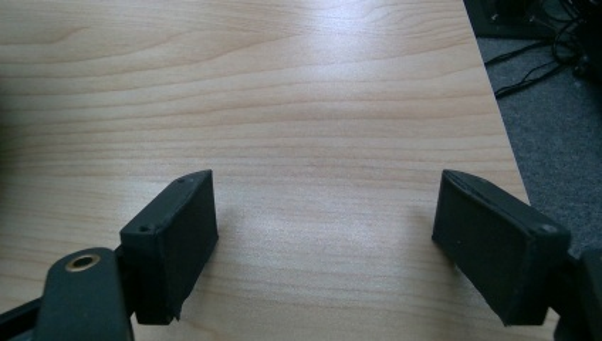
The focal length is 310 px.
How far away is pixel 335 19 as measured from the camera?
16.1cm

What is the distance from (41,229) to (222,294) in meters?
0.068

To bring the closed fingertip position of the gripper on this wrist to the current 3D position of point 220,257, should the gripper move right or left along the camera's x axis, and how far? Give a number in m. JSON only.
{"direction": "left", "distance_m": 0.035}

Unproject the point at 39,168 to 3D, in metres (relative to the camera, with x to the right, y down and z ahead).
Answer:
(-0.101, -0.001, 0.118)

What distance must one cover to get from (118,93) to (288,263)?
10.7cm

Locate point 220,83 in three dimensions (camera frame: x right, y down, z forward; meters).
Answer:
(-0.036, -0.039, 0.139)

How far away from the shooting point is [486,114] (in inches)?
5.09

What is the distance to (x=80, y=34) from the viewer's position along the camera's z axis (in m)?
0.156

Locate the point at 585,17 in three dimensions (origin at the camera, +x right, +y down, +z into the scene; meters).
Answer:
(1.065, -0.569, 1.151)

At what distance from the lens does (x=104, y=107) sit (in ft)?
0.434

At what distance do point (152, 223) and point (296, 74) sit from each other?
10.0cm

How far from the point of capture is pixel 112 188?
0.373 feet

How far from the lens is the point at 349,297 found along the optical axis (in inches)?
3.74

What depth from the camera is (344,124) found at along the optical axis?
12.7 cm

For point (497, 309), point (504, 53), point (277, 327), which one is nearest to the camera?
point (497, 309)

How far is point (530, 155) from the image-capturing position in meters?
0.945

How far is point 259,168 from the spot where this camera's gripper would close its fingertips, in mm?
26

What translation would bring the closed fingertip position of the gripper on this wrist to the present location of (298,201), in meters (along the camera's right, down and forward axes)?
(-0.009, 0.004, -0.002)

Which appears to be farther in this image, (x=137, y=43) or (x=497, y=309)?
(x=137, y=43)

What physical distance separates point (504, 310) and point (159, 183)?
4.35 inches

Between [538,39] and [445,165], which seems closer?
[445,165]

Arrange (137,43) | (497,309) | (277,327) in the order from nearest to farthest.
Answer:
(497,309), (277,327), (137,43)

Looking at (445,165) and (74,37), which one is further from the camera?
(74,37)

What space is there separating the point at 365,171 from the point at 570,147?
1174mm

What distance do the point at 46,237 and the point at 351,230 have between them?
10.4 cm

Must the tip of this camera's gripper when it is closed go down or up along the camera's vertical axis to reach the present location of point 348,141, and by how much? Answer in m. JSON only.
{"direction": "up", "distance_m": 0.018}

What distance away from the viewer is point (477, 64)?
144 mm
